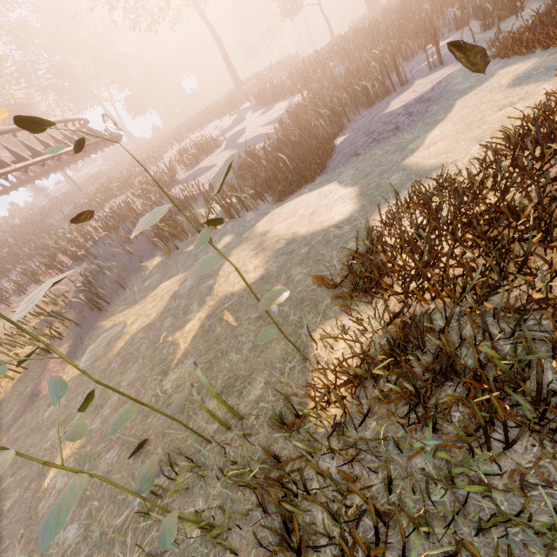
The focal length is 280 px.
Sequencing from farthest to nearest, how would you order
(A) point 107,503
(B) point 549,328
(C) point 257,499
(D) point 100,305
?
(D) point 100,305
(A) point 107,503
(C) point 257,499
(B) point 549,328

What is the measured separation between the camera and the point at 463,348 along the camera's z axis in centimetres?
248

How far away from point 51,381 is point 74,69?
68.2 metres

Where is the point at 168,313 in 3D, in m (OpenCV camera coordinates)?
(-2.92, 0.94, 7.39)

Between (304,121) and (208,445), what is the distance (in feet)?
55.6

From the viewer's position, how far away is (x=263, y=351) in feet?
13.1

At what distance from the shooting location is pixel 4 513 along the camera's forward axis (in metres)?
4.89

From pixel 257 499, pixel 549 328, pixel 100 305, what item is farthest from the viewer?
pixel 100 305

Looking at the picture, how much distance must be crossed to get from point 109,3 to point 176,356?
39.6m

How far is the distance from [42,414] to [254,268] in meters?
6.93

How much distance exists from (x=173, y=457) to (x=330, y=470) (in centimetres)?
218

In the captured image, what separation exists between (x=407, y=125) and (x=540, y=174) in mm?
5054

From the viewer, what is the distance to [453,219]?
10.9 feet

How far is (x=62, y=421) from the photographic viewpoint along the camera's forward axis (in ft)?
20.6

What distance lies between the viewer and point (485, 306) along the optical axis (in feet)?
8.66

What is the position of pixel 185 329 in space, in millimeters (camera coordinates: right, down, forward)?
(-2014, 1106, 6051)

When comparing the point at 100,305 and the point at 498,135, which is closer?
the point at 498,135

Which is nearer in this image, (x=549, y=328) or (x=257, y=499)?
(x=549, y=328)

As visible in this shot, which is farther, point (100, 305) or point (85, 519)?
point (100, 305)

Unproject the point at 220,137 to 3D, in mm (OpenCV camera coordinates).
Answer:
(-4773, -11592, 22969)

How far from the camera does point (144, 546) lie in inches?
112

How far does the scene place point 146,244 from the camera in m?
13.6

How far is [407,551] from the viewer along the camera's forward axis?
5.86ft
